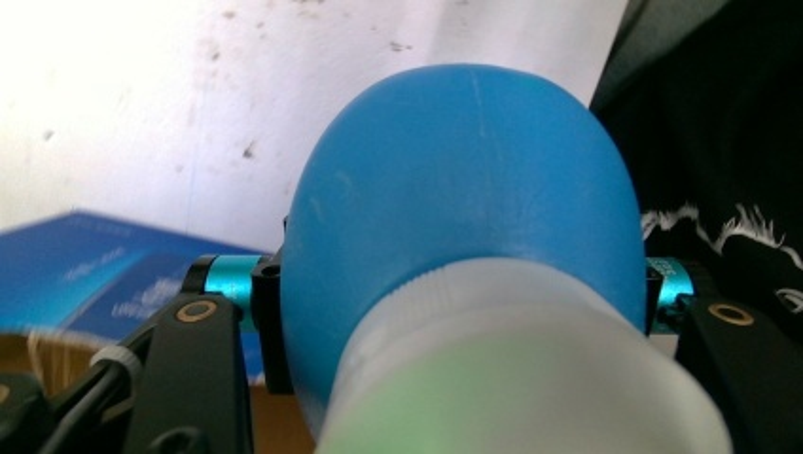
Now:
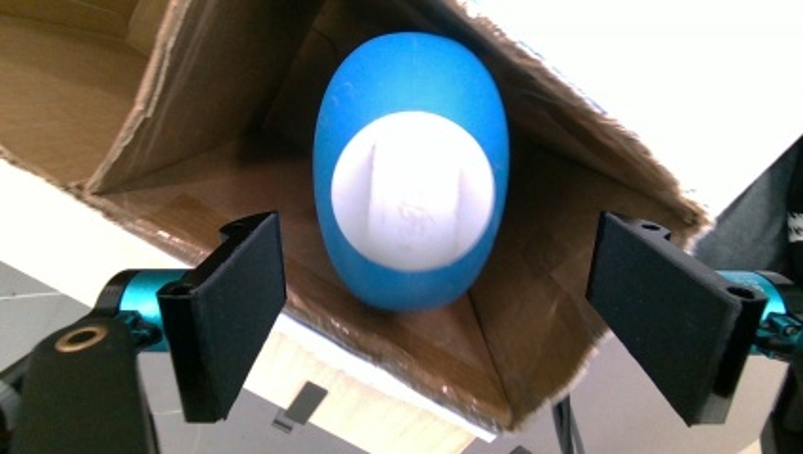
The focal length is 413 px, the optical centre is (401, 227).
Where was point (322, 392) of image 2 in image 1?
out of view
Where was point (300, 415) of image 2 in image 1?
out of view
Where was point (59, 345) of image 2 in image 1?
on the gripper
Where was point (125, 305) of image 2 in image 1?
on the gripper
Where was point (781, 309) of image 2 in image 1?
on the gripper
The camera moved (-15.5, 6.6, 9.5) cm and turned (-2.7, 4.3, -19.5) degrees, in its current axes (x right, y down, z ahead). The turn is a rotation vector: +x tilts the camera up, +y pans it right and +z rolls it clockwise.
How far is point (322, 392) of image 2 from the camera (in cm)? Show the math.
Match in image 1: out of view, so can't triangulate
Depth ≈ 35.7 cm
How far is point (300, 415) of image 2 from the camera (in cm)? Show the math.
Match in image 1: out of view, so can't triangulate
Depth ≈ 36.5 cm
